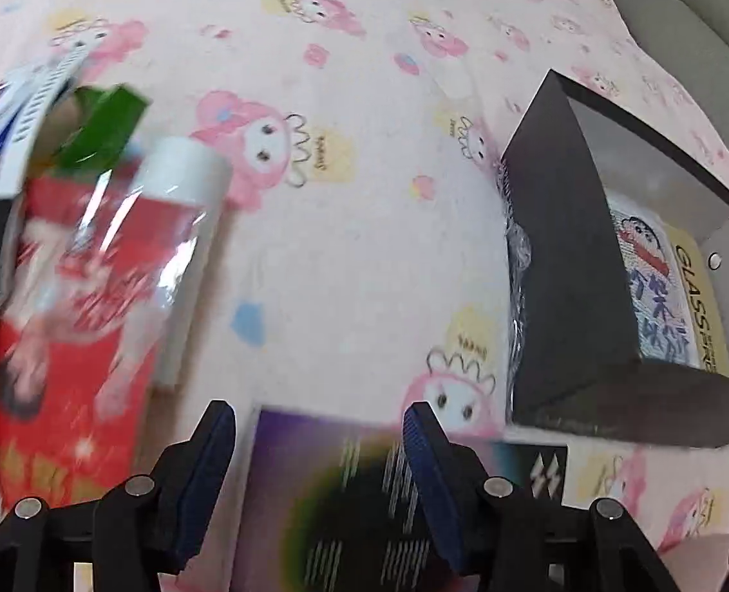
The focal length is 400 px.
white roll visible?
Yes.

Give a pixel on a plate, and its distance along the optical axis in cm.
I can't tell, because I don't see any plate.

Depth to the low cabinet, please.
I'd need a view that shows the low cabinet, and this one doesn't.

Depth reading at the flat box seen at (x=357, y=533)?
15.0 centimeters.

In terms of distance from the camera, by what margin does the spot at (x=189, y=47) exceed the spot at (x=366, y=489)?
5.6 centimeters.

